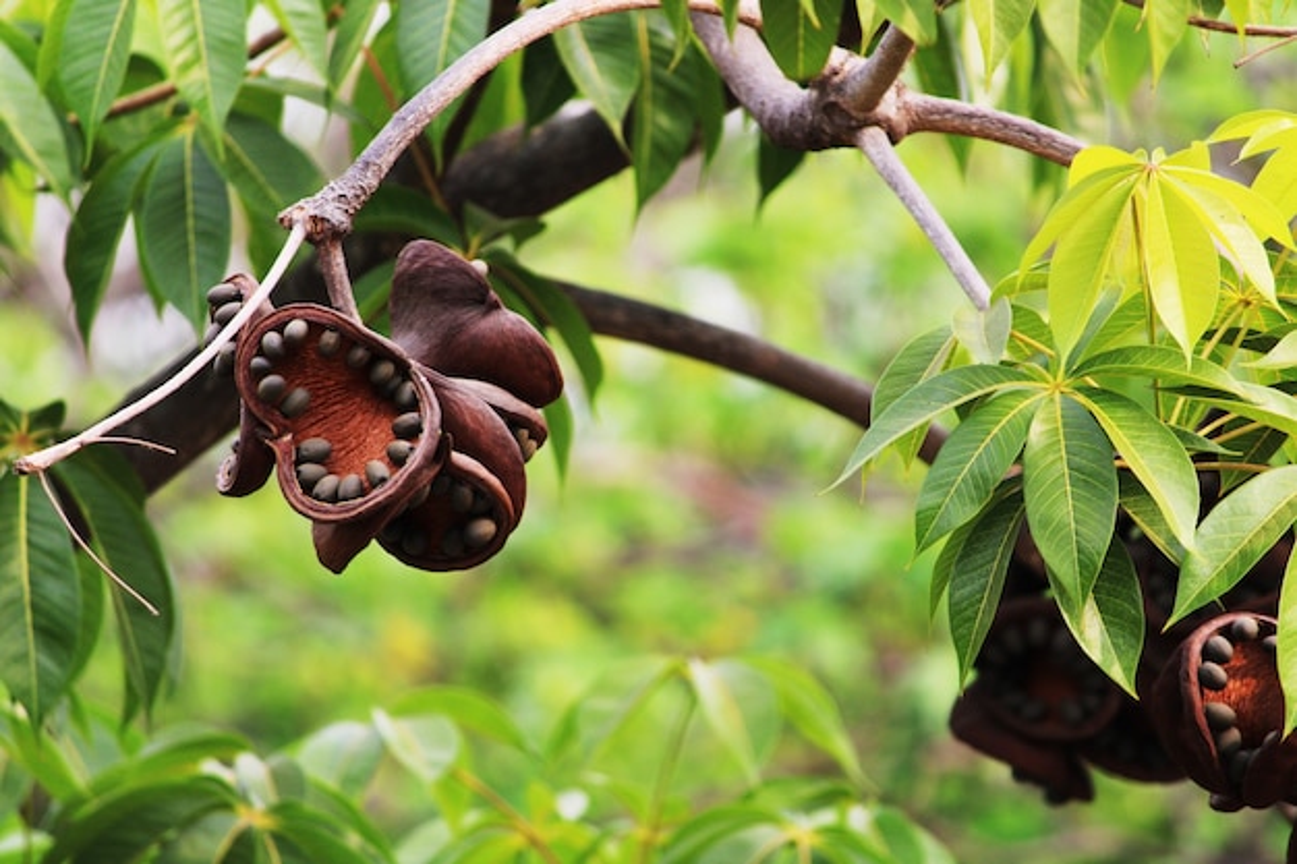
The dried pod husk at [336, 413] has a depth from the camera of 87.2 cm.
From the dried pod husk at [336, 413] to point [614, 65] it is 38.6 cm.
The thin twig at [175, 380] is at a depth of 80.3 cm.
